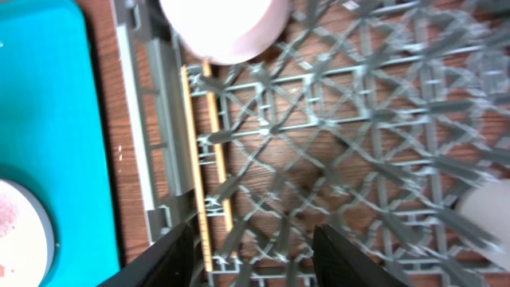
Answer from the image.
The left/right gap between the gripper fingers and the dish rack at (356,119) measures 108 mm to the right.
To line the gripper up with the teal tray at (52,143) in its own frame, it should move 280 mm to the left and 78 mm down.
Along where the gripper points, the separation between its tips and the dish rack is 185 mm.
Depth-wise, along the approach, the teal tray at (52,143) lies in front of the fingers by 248 mm.
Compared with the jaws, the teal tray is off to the left.
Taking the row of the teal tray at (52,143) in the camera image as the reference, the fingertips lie below it.
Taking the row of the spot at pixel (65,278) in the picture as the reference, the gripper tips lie above it.
